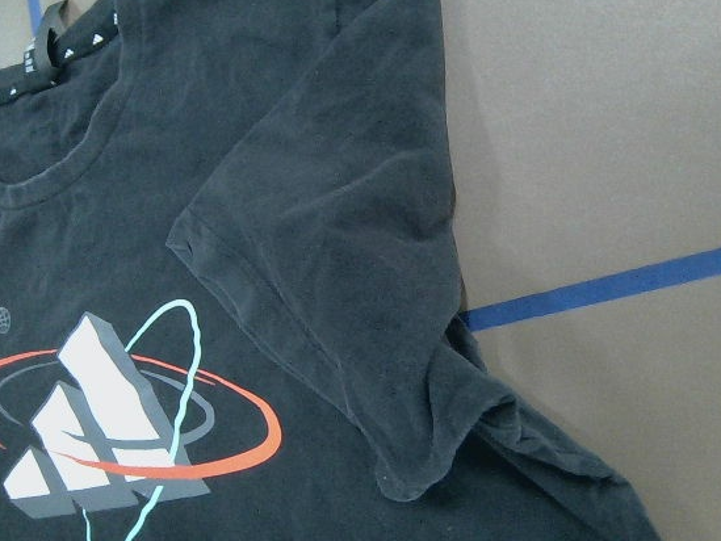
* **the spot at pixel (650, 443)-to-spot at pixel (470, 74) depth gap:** 1.5 inches
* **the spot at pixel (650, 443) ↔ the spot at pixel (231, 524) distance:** 8.2 inches
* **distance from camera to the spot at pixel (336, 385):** 11.1 inches
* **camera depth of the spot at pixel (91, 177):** 14.3 inches
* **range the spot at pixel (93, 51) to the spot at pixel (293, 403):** 9.6 inches
